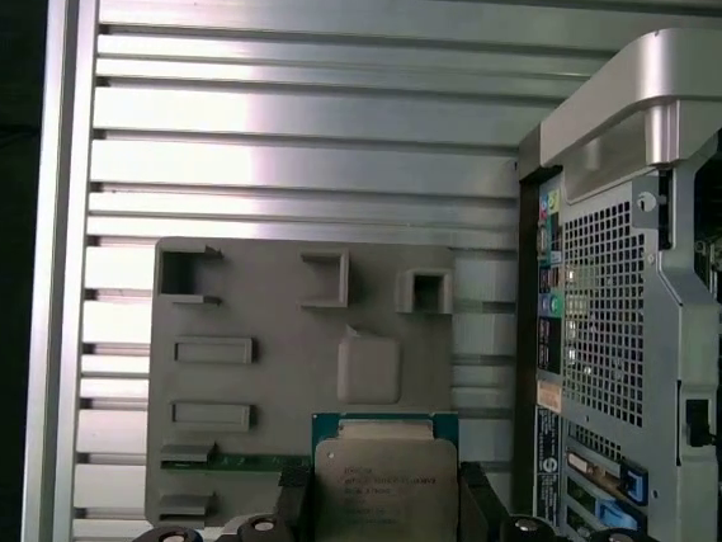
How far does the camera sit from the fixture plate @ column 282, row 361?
Approximately 36.3 centimeters.
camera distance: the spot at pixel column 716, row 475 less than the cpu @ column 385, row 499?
No.
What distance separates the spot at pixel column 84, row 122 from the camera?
Approximately 37.4 centimeters.
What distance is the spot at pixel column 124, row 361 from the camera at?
Approximately 36.5 centimeters.
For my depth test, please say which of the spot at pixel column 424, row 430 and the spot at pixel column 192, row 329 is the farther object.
The spot at pixel column 192, row 329.
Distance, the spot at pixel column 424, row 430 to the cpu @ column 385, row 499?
Approximately 2.4 centimeters.
